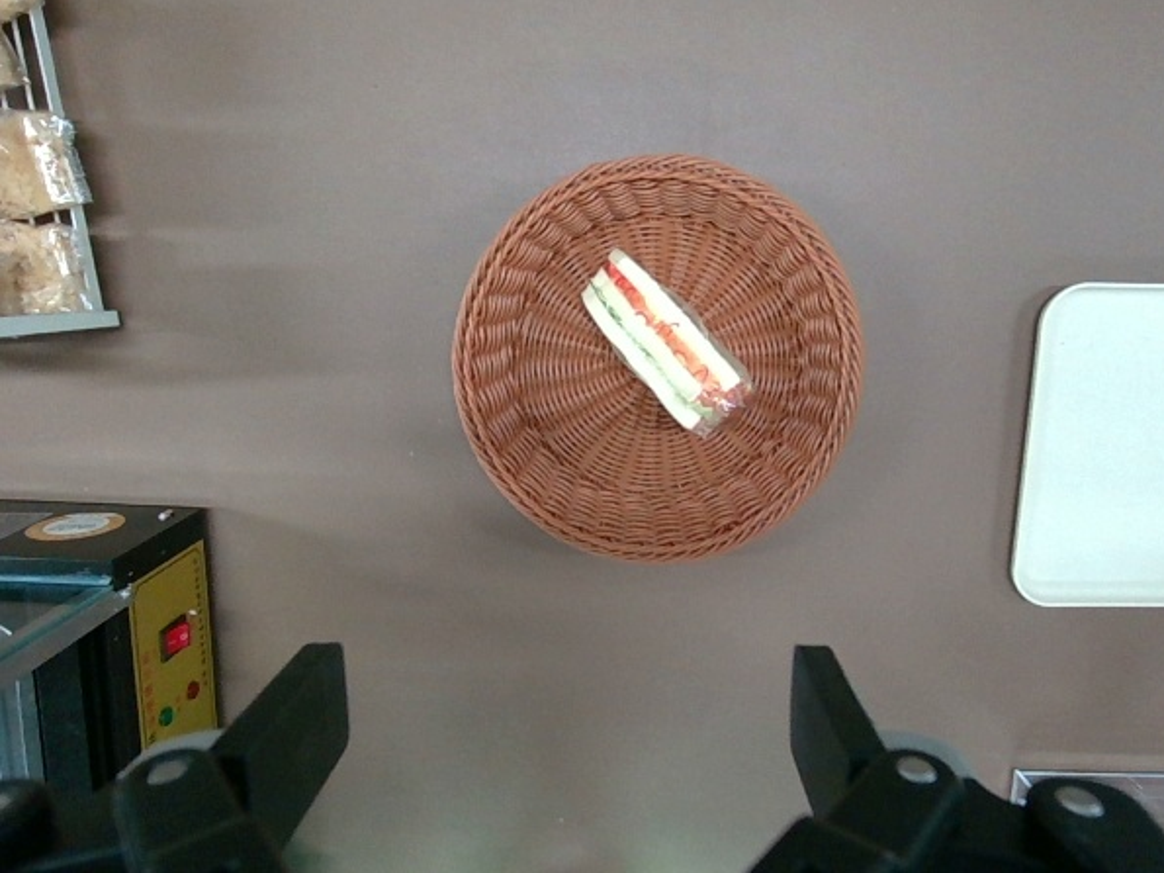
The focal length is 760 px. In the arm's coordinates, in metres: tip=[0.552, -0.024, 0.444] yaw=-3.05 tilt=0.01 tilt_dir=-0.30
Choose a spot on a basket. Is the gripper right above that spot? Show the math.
Basket: at (572, 437)
Where the gripper would land: (620, 392)
Offset right in the picture ≈ -0.038 m
Offset up in the picture ≈ -0.036 m
Picture right, in the arm's axes = (cos(yaw), sin(yaw)) = (cos(-3.05), sin(-3.05)) = (-0.996, -0.091)
Picture up, in the arm's axes = (-sin(yaw), cos(yaw)) = (0.091, -0.996)
Move = offset right · picture right + offset up · picture up = -0.038 · (-0.996, -0.091) + (-0.036) · (0.091, -0.996) = (0.035, 0.039) m
Target = tip + move = (0.552, -0.024) + (0.035, 0.039) = (0.587, 0.015) m
Length of the move = √(0.035² + 0.039²) = 0.052 m
Lined up (within 0.02 m)? 0.052 ≥ 0.02, so no
